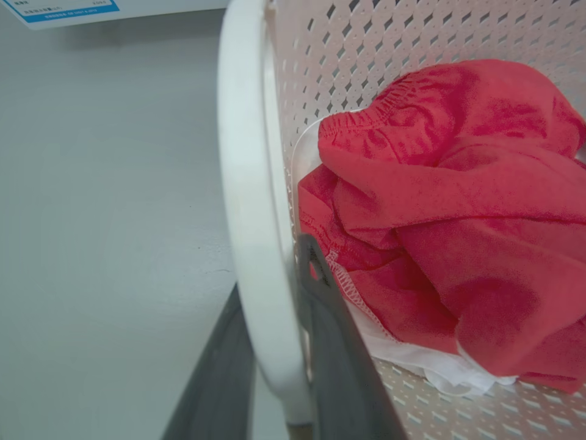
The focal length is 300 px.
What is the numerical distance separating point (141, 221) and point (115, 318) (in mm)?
80

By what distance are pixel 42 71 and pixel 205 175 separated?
0.167 metres

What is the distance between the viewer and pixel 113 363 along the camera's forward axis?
217 millimetres

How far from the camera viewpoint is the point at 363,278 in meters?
0.169

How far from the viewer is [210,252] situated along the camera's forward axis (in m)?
0.232

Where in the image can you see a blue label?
(69, 10)

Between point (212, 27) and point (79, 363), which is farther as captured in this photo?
point (212, 27)

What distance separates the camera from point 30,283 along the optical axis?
222 millimetres

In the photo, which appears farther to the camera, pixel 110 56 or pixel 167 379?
pixel 110 56

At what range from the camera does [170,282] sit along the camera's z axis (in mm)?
229

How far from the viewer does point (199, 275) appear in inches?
8.91

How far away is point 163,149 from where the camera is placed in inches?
9.73

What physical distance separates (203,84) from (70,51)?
119 millimetres

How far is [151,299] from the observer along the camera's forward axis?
0.747 ft

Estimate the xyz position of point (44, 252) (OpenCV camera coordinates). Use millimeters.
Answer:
(-200, 26, 226)

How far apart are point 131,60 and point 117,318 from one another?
217 mm

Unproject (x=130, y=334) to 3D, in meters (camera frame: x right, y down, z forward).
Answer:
(-0.127, 0.090, 0.223)
